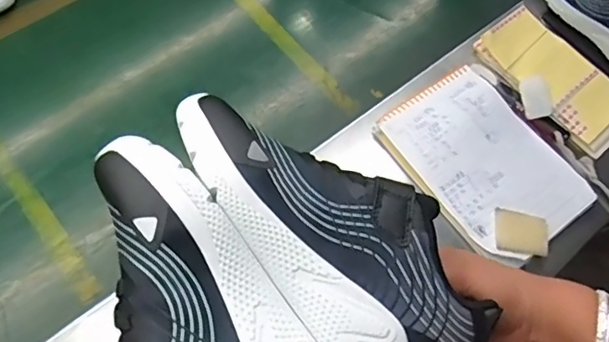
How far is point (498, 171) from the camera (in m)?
0.596
